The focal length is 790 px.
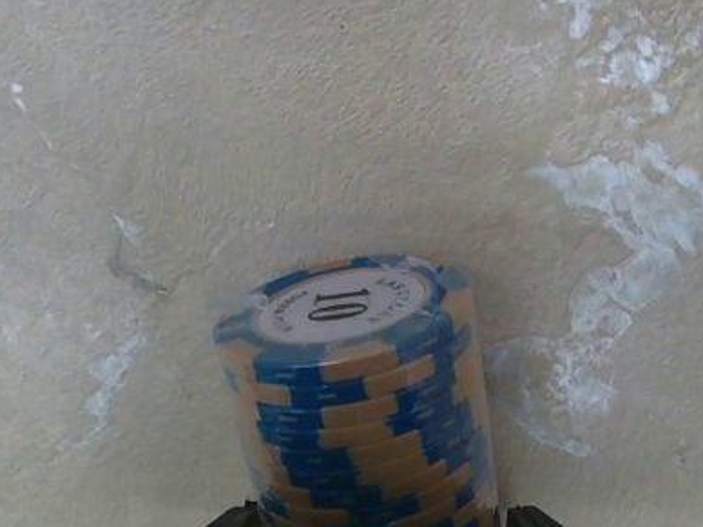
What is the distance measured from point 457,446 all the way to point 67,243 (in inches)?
3.00

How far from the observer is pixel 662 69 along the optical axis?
0.129 metres

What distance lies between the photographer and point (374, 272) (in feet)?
0.428

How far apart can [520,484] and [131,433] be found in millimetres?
77

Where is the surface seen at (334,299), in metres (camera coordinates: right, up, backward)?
(-0.003, -0.006, -0.123)

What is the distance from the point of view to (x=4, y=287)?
0.468 ft

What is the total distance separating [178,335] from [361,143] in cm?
4.8

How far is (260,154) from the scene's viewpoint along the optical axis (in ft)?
0.442

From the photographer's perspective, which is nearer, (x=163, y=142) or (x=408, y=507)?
(x=408, y=507)

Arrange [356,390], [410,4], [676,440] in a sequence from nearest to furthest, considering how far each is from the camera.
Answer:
[356,390] → [410,4] → [676,440]

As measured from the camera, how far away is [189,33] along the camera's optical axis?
0.129m

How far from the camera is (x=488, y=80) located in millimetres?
130

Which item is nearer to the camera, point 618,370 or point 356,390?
point 356,390

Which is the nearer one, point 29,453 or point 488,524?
point 488,524

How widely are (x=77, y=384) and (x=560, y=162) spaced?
97 mm

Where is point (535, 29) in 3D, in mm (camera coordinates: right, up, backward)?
(30, 37, -128)

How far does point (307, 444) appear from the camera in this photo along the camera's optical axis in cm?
11.0

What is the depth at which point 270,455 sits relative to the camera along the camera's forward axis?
4.52 inches

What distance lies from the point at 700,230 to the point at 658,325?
0.061ft

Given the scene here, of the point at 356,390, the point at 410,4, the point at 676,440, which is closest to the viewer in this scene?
the point at 356,390

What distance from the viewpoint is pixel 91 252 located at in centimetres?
14.1

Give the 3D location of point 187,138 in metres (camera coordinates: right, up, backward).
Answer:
(-0.027, 0.021, -0.134)
